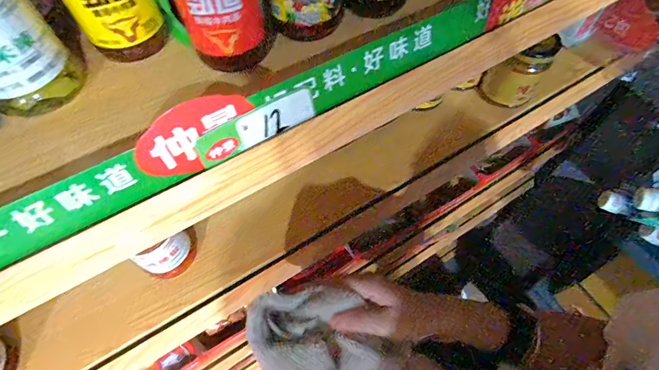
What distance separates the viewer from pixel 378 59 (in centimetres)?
26.0

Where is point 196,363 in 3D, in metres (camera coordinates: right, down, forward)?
(-0.227, 0.306, 0.614)

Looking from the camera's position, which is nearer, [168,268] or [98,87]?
[98,87]

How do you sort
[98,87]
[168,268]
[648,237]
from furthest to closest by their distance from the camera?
1. [648,237]
2. [168,268]
3. [98,87]

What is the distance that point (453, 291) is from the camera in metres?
1.002

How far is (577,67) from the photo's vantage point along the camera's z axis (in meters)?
0.595

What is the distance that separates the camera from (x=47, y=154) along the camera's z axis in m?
0.237

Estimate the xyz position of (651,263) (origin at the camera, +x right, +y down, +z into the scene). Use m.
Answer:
(0.568, 0.139, 0.634)

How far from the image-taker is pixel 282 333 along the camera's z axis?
0.979 ft

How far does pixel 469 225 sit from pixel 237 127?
84.1 cm

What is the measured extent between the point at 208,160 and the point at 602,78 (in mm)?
675

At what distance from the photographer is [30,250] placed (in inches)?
8.20

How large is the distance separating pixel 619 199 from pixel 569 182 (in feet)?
0.538

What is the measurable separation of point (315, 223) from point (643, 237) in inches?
23.07

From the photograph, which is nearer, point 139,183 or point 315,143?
point 139,183

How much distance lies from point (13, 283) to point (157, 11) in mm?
206

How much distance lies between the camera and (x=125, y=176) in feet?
0.696

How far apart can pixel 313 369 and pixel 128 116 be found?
236 millimetres

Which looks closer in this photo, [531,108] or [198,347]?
[531,108]

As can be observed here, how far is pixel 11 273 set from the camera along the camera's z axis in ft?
0.696

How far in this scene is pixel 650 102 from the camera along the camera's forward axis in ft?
2.000

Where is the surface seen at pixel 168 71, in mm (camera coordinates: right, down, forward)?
(-120, -84, 266)

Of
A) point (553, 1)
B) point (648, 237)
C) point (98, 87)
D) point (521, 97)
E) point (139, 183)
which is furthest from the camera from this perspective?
point (648, 237)
